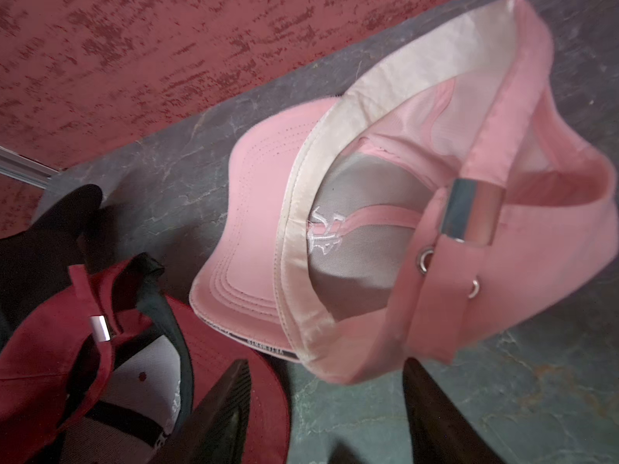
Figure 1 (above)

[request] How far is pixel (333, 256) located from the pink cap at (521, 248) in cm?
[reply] 12.8 cm
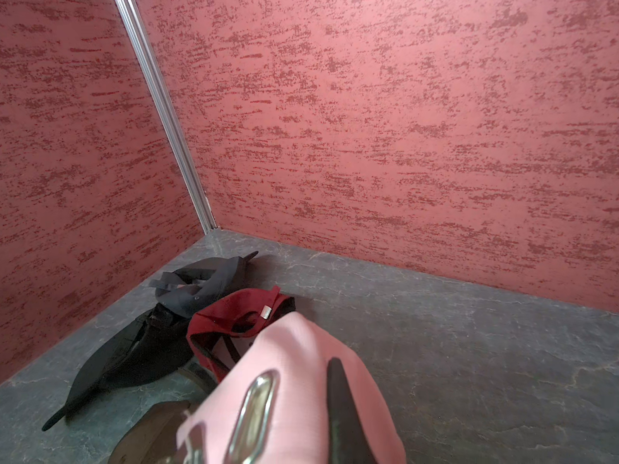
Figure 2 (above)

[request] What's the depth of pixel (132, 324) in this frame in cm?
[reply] 58.3 cm
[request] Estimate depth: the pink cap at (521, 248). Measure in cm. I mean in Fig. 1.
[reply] 8.8 cm
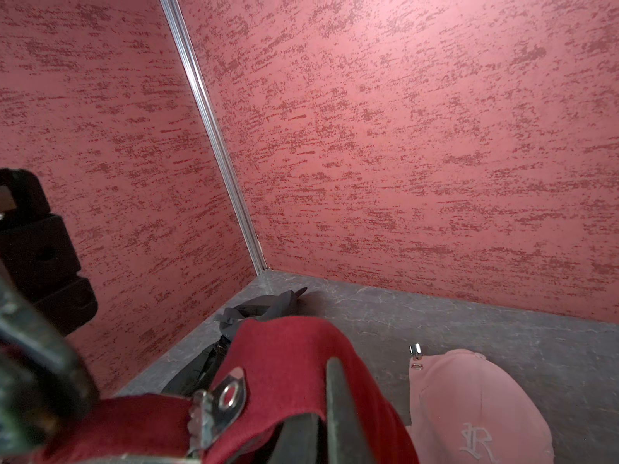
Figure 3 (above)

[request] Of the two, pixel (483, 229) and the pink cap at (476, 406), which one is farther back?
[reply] Pixel (483, 229)
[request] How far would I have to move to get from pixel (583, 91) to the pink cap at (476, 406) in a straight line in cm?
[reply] 45.8 cm
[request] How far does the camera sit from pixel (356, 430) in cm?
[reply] 6.7 cm
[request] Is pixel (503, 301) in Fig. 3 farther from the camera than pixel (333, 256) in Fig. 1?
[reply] Yes
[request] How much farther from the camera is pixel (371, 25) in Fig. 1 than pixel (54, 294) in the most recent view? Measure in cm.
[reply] 14.7 cm
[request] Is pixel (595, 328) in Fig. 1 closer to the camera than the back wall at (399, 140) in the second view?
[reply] Yes
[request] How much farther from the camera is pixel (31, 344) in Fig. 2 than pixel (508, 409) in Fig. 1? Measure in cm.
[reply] 51.1 cm
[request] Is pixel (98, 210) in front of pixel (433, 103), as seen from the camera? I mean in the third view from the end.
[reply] No
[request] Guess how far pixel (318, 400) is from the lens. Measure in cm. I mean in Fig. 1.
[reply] 18.8 cm
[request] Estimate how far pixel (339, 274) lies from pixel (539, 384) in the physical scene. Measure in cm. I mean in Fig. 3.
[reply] 52.3 cm
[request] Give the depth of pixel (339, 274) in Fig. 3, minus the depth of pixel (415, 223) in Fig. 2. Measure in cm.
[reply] 26.7 cm
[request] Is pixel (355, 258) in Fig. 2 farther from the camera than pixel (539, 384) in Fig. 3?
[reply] Yes
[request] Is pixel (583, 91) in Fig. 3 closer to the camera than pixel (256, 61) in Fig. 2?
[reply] Yes
